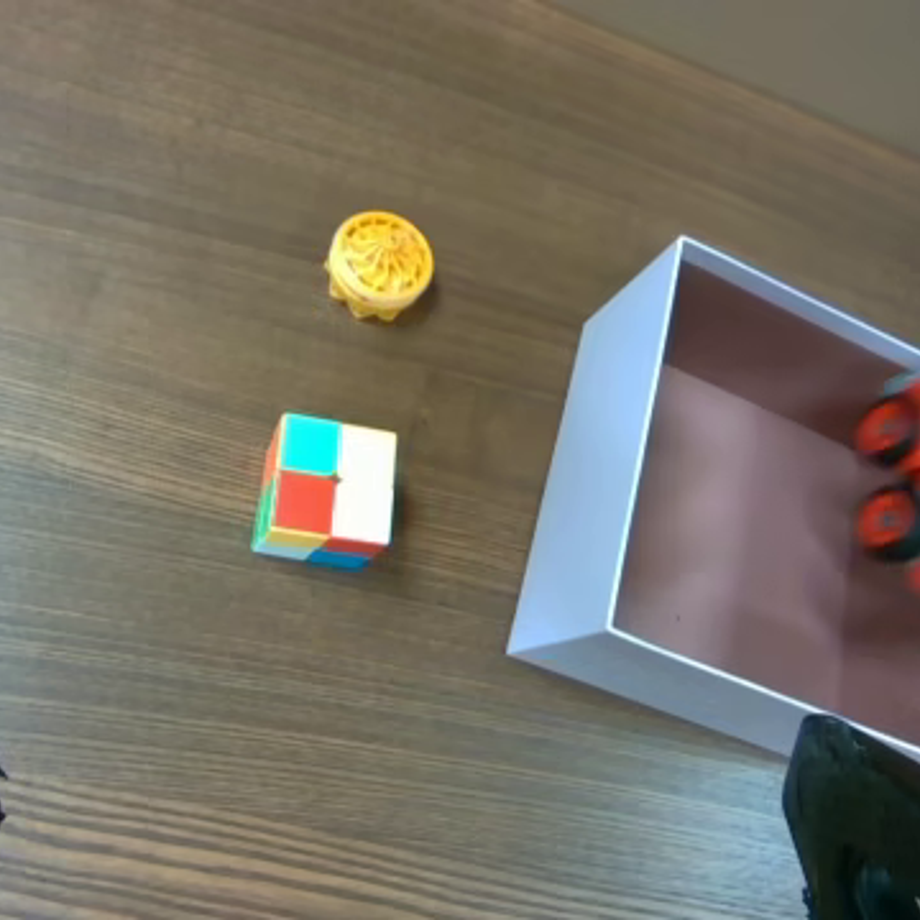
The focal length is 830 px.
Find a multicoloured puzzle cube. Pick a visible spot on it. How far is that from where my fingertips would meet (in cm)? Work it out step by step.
Where the fingertips would meet: pixel (385, 756), depth ≈ 9.5 cm
Multicoloured puzzle cube: pixel (328, 468), depth ≈ 33.8 cm
Ahead = object depth - fingertip depth = 33.8 - 9.5 = 24.3 cm
Right of the fingertips ≈ -2.6 cm
Down from the fingertips ≈ -3.1 cm
Straight-line distance = sqrt(ahead^2 + right^2 + down^2) = sqrt(24.3^2 + (-2.6)^2 + (-3.1)^2) = 24.6 cm
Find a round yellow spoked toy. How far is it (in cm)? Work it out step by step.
Location: (379, 264)
Edges: (339, 228), (413, 302)
Size in pixels = sqrt((413 - 339)^2 + (302 - 228)^2) = 105 px
True size ≈ 5.2 cm
Distance from the camera = focal length * true size / size in pixels = 830 * 5.2 / 105 = 41.1 cm
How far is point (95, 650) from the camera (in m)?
0.34
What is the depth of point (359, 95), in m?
0.47
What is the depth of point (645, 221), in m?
0.50
